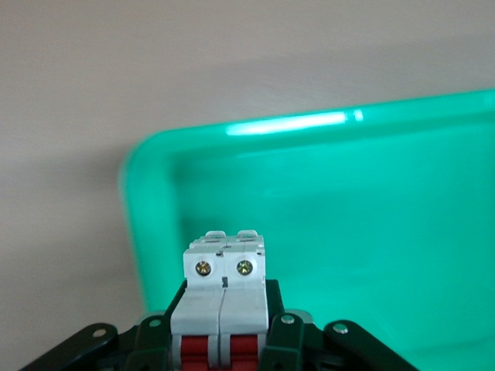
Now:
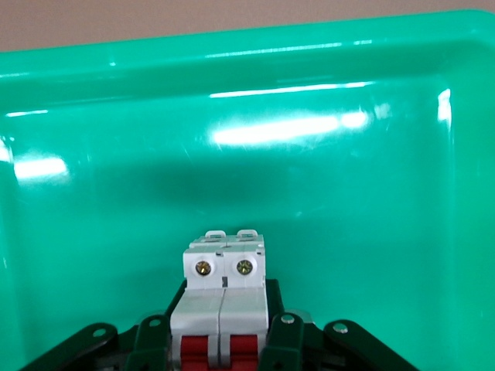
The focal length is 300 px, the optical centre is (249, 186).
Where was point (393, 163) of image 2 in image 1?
[478, 187]
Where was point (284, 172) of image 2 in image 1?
[400, 198]
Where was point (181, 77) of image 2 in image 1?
[333, 133]
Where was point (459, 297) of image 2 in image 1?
out of view
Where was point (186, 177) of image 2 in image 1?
[327, 206]
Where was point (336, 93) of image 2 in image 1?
[439, 138]
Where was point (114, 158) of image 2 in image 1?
[271, 194]
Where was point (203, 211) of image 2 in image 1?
[339, 231]
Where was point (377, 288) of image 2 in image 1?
[464, 279]
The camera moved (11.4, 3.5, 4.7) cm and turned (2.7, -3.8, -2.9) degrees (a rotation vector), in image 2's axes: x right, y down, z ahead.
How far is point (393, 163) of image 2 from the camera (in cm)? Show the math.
Match in image 1: (478, 187)
Lens distortion: small
With the camera's turn undone = (478, 187) rotated by (-2.7, 3.8, 2.9) degrees = (511, 214)
Disparity in x = 511 - 393 = 118 px
Pixels from centre = 511 - 249 = 262 px
Depth = (focal length * move right - pixels from centre * move ahead) / disparity = (300 * 11.4 - 262 * 4.7) / 118 = (3420 - 1231.4) / 118 = 2188.6 / 118 = 18.5 cm
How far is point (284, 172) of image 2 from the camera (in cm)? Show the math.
Match in image 1: (400, 198)
Lens distortion: small
With the camera's turn undone = (400, 198) rotated by (-2.7, 3.8, 2.9) degrees = (425, 221)
Disparity in x = 425 - 284 = 141 px
Pixels from centre = 425 - 249 = 176 px
Depth = (focal length * move right - pixels from centre * move ahead) / disparity = (300 * 11.4 - 176 * 4.7) / 141 = (3420 - 827.2) / 141 = 2592.8 / 141 = 18.4 cm
